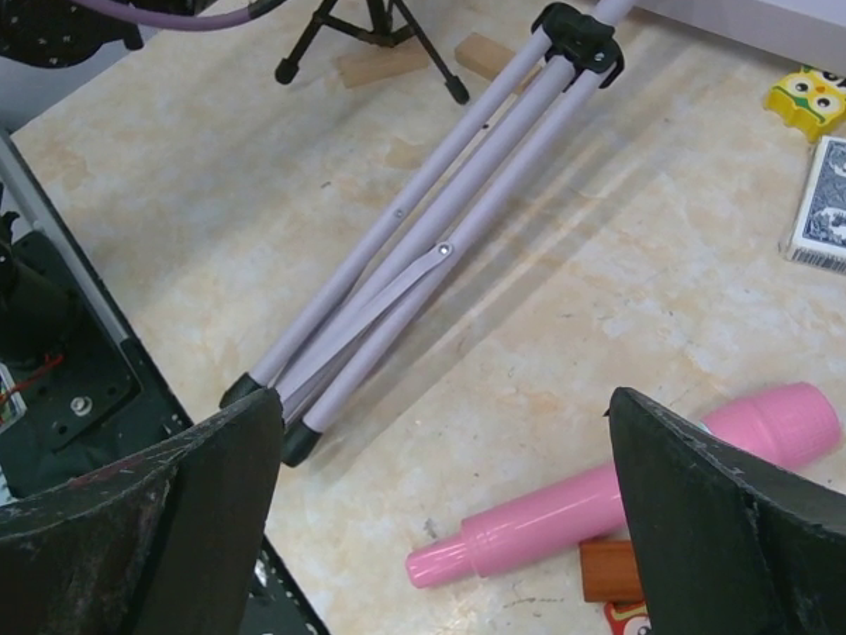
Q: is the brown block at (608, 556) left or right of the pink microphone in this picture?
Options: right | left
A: left
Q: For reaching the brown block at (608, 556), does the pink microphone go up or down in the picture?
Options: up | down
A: down
